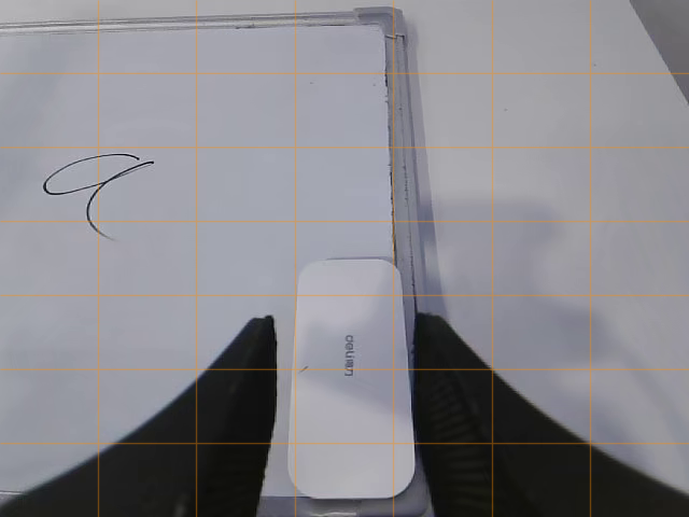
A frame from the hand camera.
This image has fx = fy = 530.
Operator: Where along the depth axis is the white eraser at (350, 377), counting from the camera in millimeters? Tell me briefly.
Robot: I'd say 275 millimeters.
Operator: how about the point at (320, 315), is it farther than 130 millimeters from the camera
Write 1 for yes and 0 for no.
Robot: 1
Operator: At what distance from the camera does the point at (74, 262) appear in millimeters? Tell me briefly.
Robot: Depth: 355 millimeters.
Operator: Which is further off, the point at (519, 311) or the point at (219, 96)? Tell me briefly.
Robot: The farther one is the point at (219, 96).
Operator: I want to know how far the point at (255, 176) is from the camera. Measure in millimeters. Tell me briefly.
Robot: I'd say 397 millimeters.
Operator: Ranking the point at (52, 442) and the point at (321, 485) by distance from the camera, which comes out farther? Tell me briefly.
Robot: The point at (52, 442) lies farther out.
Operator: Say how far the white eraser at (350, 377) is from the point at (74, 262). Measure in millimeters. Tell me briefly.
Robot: It's about 208 millimeters.
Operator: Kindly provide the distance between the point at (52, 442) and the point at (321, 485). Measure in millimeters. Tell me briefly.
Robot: I'd say 154 millimeters.
